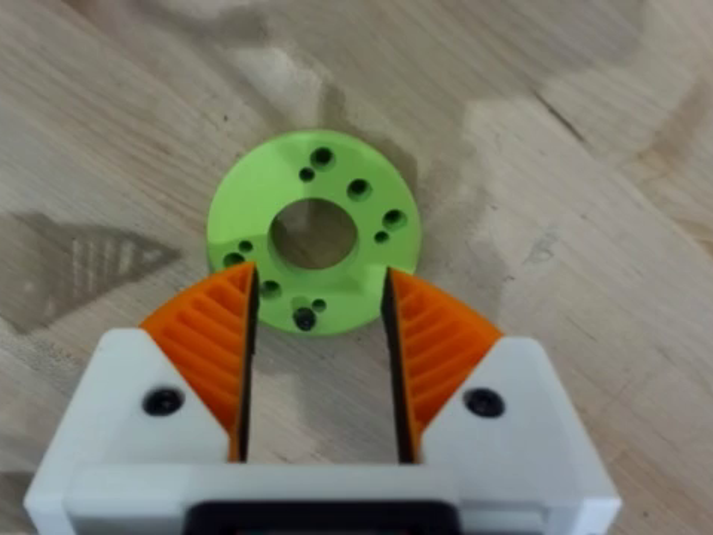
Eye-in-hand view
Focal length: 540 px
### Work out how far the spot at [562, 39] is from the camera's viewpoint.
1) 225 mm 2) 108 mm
1

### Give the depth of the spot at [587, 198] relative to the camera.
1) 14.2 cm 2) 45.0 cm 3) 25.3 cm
3

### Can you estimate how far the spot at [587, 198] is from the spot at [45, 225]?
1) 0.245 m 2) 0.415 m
1

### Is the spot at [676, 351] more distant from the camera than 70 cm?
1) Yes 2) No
2

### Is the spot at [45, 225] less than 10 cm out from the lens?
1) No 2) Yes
1

